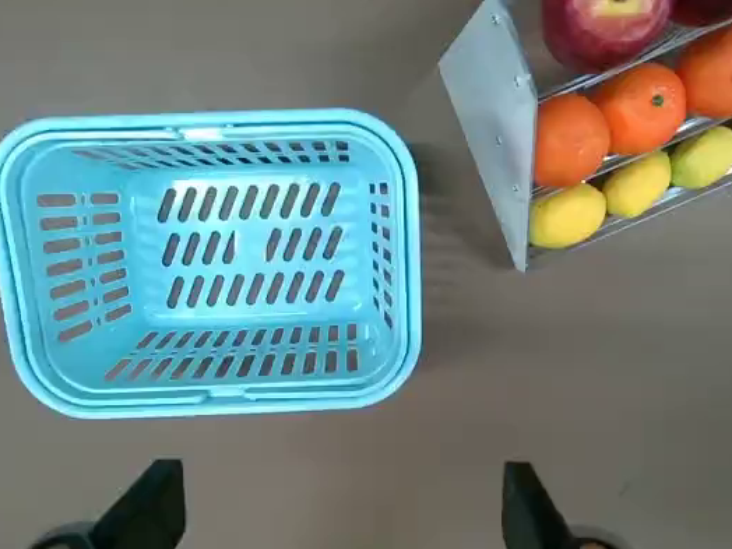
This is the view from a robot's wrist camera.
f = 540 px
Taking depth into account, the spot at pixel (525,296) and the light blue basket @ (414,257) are 24 cm apart.
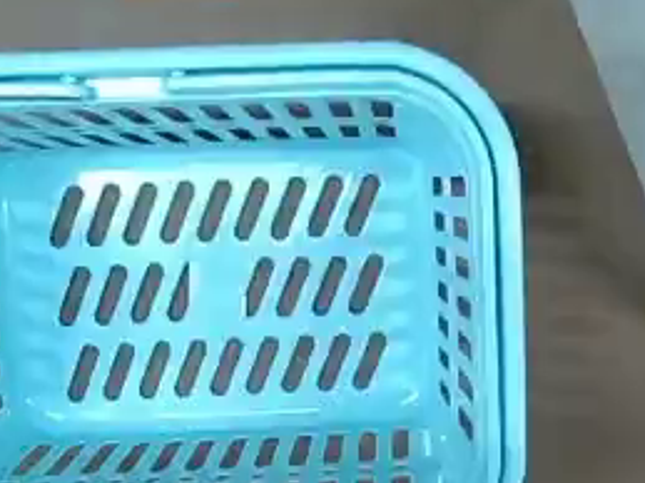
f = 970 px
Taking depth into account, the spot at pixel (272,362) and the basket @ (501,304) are 22 cm apart.
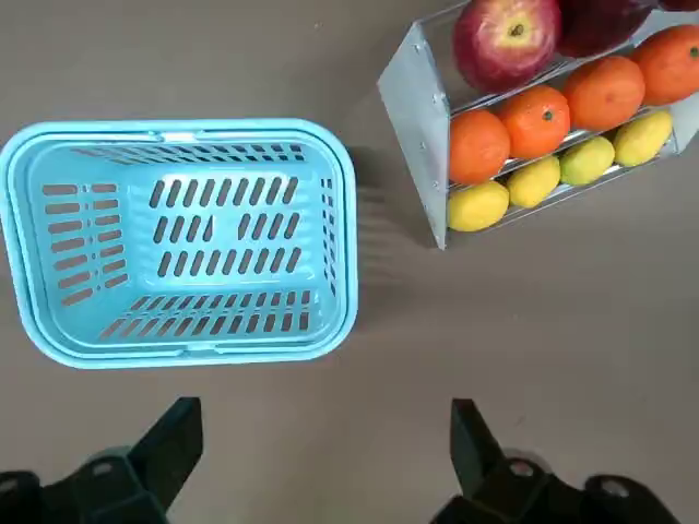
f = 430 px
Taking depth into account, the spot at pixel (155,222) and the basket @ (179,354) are 23 cm apart.
